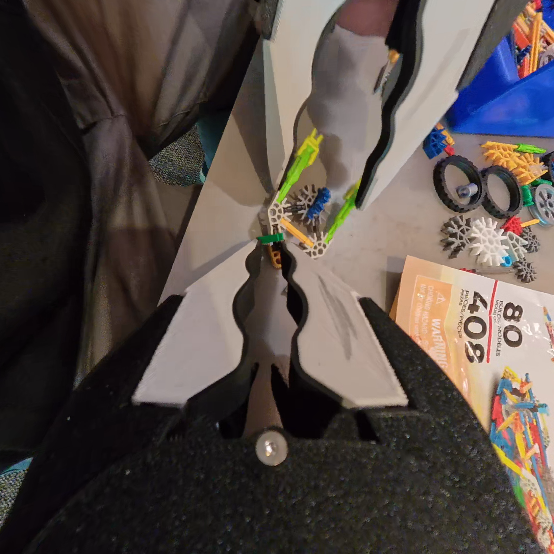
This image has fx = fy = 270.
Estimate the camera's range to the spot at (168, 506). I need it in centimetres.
4.4
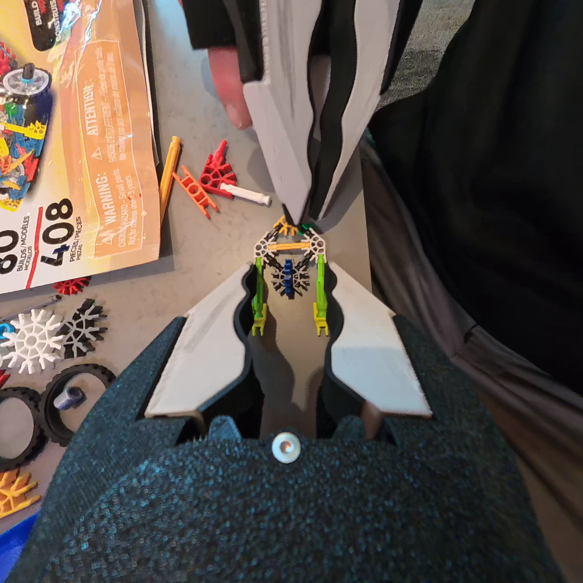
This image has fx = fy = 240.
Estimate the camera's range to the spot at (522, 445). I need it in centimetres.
20.1
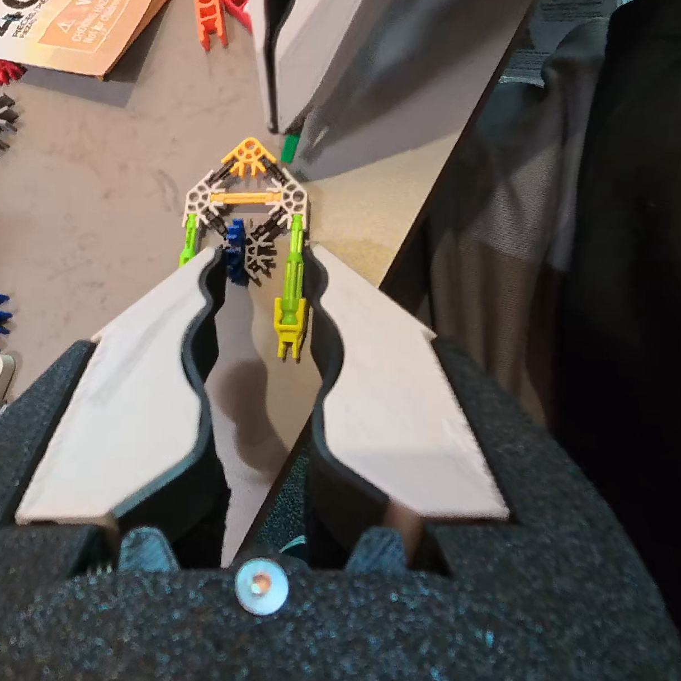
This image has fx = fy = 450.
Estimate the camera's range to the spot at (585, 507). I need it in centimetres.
7.2
